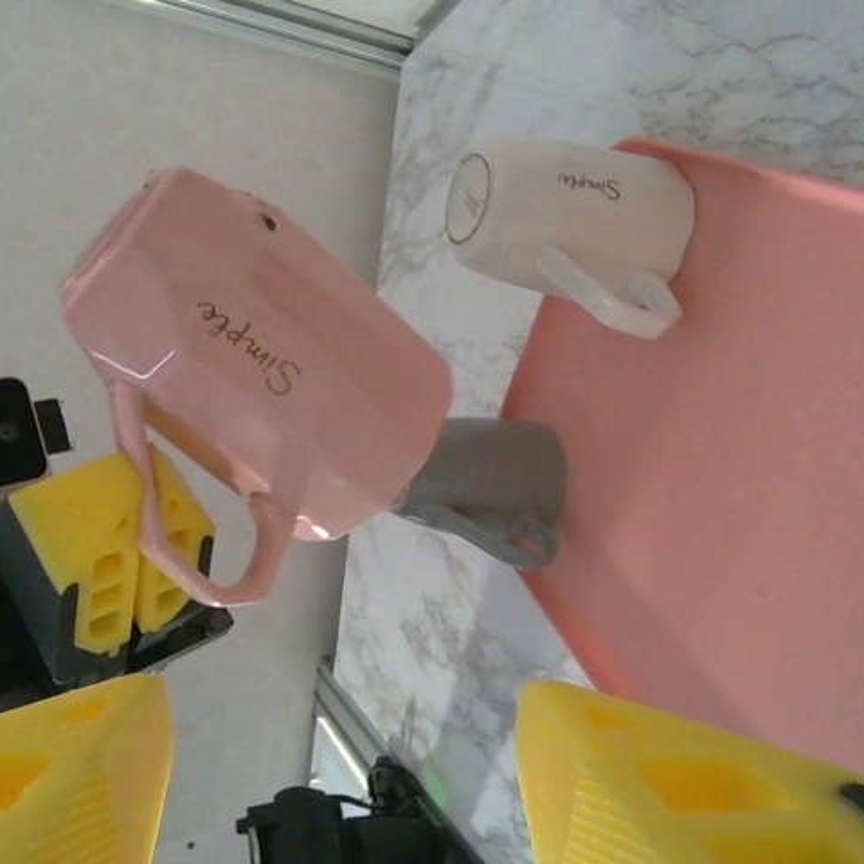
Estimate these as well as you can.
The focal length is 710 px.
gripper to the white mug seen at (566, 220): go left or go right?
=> right
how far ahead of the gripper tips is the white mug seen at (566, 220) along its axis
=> 29.0 cm
